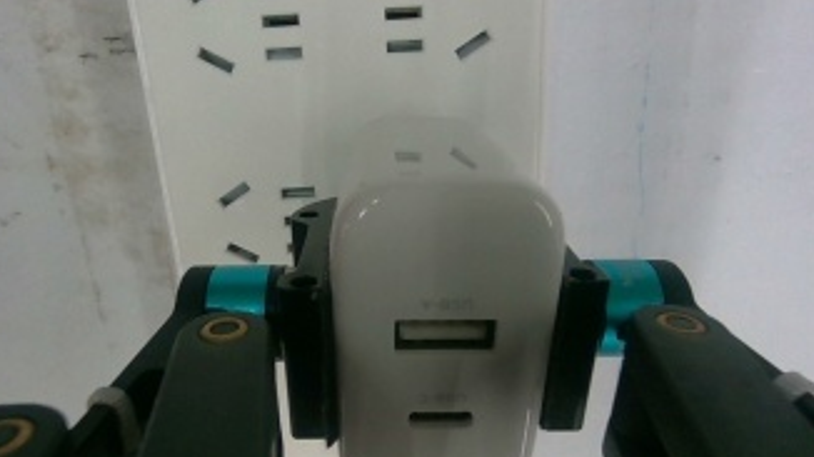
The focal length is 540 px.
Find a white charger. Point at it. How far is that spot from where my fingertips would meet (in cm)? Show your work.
Where the fingertips would meet: pixel (419, 303), depth ~ 11.2 cm
White charger: pixel (448, 230), depth ~ 7.7 cm
Ahead = object depth - fingertip depth = 7.7 - 11.2 = -3.5 cm
Right of the fingertips ~ 0.1 cm
Down from the fingertips ~ -1.2 cm
Total distance = sqrt(ahead**2 + right**2 + down**2) = sqrt((-3.5)**2 + 0.1**2 + (-1.2)**2) = 3.7 cm
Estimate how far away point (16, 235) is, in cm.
15.2
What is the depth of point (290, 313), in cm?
8.3
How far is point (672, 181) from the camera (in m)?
0.15
